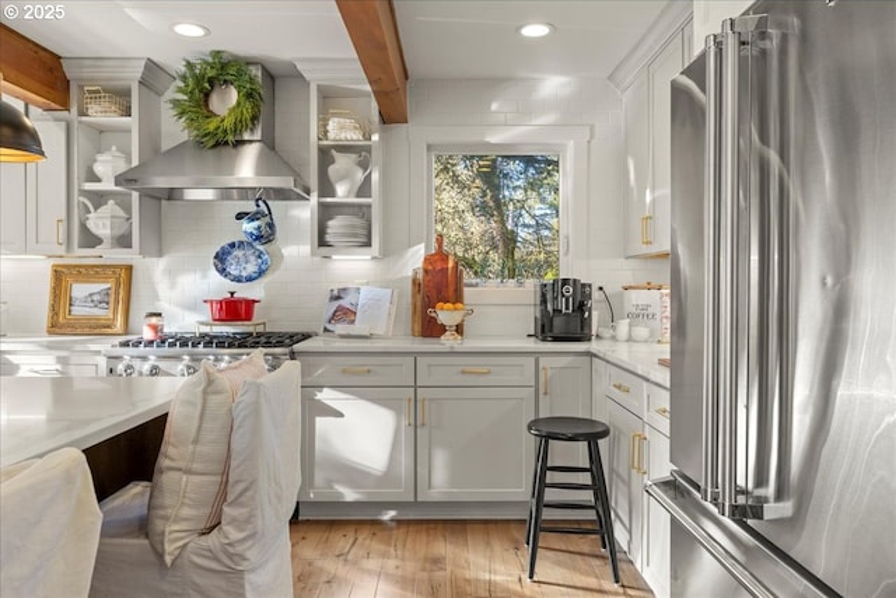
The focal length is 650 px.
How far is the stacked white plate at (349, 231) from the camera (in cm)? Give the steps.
Edges: (324, 231), (369, 231)
True span: about 24.5 cm
Span in pixels = 369 - 324 = 45 px
Depth = focal length * true span / span in pixels = 650 * 24.5 / 45 = 353.9 cm
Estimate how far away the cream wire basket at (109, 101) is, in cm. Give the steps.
Edges: (81, 100), (131, 100)
True span: about 27.7 cm
Span in pixels = 131 - 81 = 50 px
Depth = focal length * true span / span in pixels = 650 * 27.7 / 50 = 360.1 cm
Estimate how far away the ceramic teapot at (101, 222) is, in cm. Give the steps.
Edges: (83, 220), (131, 220)
True span: about 26.4 cm
Span in pixels = 131 - 83 = 48 px
Depth = focal length * true span / span in pixels = 650 * 26.4 / 48 = 357.5 cm
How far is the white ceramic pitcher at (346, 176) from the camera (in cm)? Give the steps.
Edges: (347, 152), (347, 198)
True span: about 25.5 cm
Span in pixels = 198 - 152 = 46 px
Depth = focal length * true span / span in pixels = 650 * 25.5 / 46 = 360.3 cm
